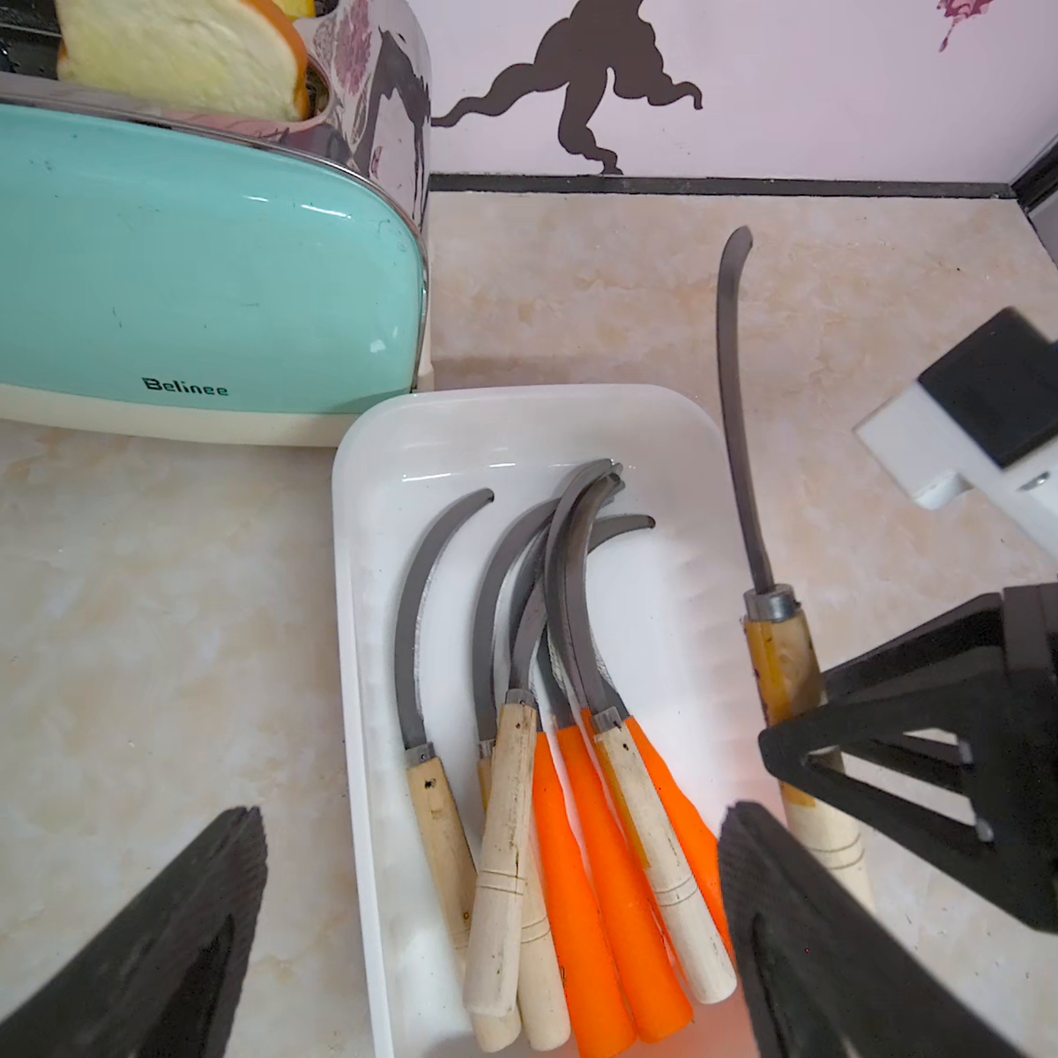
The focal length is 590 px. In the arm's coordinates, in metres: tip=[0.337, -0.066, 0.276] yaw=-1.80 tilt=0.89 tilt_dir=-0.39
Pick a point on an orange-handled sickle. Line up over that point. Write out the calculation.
Orange-handled sickle: pixel (599, 1004)
Where the gripper would land: (396, 797)
Gap right in the image: about 0.104 m
Gap up in the image: about -0.090 m
Image right, in the arm's axes = (cos(yaw), sin(yaw)) = (cos(-1.80), sin(-1.80)) = (-0.227, -0.974)
Image up, in the arm's axes = (-sin(yaw), cos(yaw)) = (0.974, -0.227)
Move = gap right * image right + gap up * image up = 0.104 * (-0.227, -0.974) + (-0.090) * (0.974, -0.227) = (-0.111, -0.081) m
New position = tip + move = (0.337, -0.066) + (-0.111, -0.081) = (0.226, -0.147) m
Length of the move = sqrt((-0.111)^2 + (-0.081)^2) = 0.137 m
Lined up already (within 0.02 m)? 0.137 >= 0.02, so no
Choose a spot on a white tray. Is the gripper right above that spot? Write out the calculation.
White tray: pixel (435, 446)
Where the gripper would land: (396, 797)
Gap right in the image: about 0.013 m
Gap up in the image: about 0.189 m
Image right, in the arm's axes = (cos(yaw), sin(yaw)) = (cos(-1.80), sin(-1.80)) = (-0.227, -0.974)
Image up, in the arm's axes = (-sin(yaw), cos(yaw)) = (0.974, -0.227)
Move = gap right * image right + gap up * image up = 0.013 * (-0.227, -0.974) + 0.189 * (0.974, -0.227) = (0.181, -0.056) m
New position = tip + move = (0.337, -0.066) + (0.181, -0.056) = (0.518, -0.122) m
Length of the move = sqrt(0.181^2 + (-0.056)^2) = 0.189 m
Lined up (within 0.02 m)? 0.189 >= 0.02, so no
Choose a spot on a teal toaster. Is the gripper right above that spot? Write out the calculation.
Teal toaster: pixel (159, 273)
Where the gripper would land: (396, 797)
Gap right in the image: about -0.119 m
Gap up in the image: about 0.194 m
Image right, in the arm's axes = (cos(yaw), sin(yaw)) = (cos(-1.80), sin(-1.80)) = (-0.227, -0.974)
Image up, in the arm's axes = (-sin(yaw), cos(yaw)) = (0.974, -0.227)
Move = gap right * image right + gap up * image up = -0.119 * (-0.227, -0.974) + 0.194 * (0.974, -0.227) = (0.216, 0.072) m
New position = tip + move = (0.337, -0.066) + (0.216, 0.072) = (0.553, 0.006) m
Length of the move = sqrt(0.216^2 + 0.072^2) = 0.228 m
Lined up (within 0.02 m)? 0.228 >= 0.02, so no
